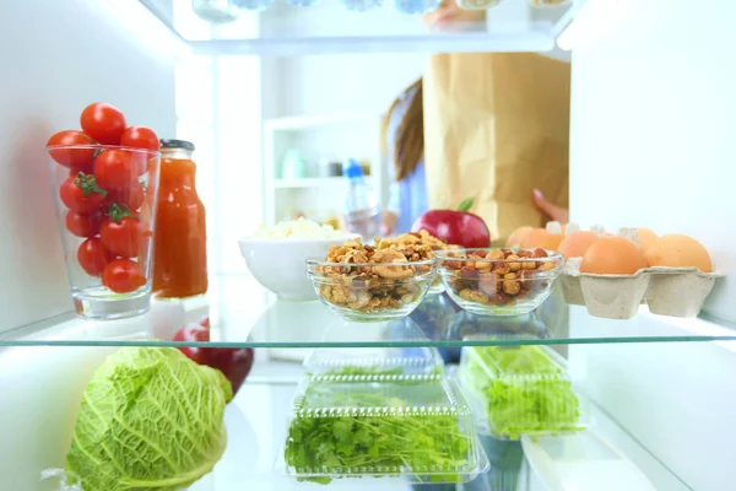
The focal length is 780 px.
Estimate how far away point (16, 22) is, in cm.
60.0
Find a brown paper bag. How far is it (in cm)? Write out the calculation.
Location: (496, 134)
Opposite edges: (491, 53), (506, 237)
Size in the image = sqrt((506 - 491)**2 + (237 - 53)**2) = 185 px
Real size ~ 25.5 cm
Distance = focal length * real size / size in the image = 780 * 25.5 / 185 = 107.5 cm
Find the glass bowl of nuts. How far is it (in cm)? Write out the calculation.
Location: (372, 280)
Opposite edges: (309, 278), (433, 280)
Size in the image = sqrt((433 - 309)**2 + (280 - 278)**2) = 124 px
Real size ~ 9.6 cm
Distance = focal length * real size / size in the image = 780 * 9.6 / 124 = 60.4 cm
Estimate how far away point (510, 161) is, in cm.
106.5
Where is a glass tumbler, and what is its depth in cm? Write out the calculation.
Location: (107, 226)
Opposite edges: (99, 145), (114, 318)
Size in the image = sqrt((114 - 99)**2 + (318 - 145)**2) = 174 px
Real size ~ 13.9 cm
Distance = focal length * real size / size in the image = 780 * 13.9 / 174 = 62.3 cm
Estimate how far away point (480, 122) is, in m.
1.088
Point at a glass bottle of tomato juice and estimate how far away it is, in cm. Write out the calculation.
Location: (179, 226)
Opposite edges: (177, 140), (180, 297)
Size in the image = sqrt((180 - 177)**2 + (297 - 140)**2) = 157 px
Real size ~ 14.9 cm
Distance = focal length * real size / size in the image = 780 * 14.9 / 157 = 74.0 cm
